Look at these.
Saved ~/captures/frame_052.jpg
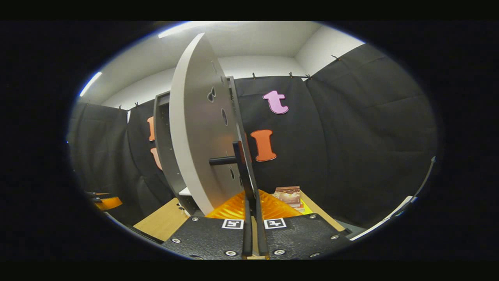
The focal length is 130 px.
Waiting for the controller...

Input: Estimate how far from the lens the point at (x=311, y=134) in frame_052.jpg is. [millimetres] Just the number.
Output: 1042
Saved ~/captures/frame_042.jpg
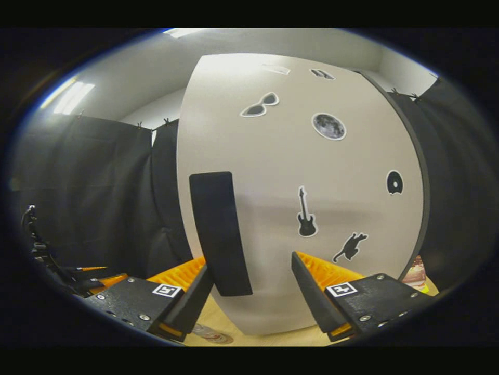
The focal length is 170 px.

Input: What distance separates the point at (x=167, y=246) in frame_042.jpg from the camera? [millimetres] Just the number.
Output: 1097
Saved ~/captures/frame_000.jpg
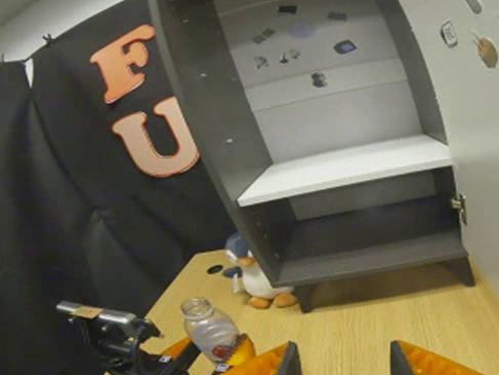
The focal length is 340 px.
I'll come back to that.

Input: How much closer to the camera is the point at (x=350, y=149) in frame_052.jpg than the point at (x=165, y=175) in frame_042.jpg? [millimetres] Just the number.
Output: 360
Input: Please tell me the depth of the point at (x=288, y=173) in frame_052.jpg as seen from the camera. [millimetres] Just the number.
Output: 1043
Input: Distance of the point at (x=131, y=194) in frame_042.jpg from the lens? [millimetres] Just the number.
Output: 942
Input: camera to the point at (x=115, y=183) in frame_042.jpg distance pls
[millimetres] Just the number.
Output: 926
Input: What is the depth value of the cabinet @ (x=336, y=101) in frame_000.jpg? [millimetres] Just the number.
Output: 823
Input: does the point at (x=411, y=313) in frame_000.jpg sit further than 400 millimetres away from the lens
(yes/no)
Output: Yes
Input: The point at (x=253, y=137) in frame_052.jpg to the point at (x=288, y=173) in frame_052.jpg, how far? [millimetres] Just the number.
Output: 479
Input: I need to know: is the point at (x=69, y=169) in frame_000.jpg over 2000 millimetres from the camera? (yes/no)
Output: No
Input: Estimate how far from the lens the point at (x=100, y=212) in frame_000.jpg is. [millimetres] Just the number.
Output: 1246
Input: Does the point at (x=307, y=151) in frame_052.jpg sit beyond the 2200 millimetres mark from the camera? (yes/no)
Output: No
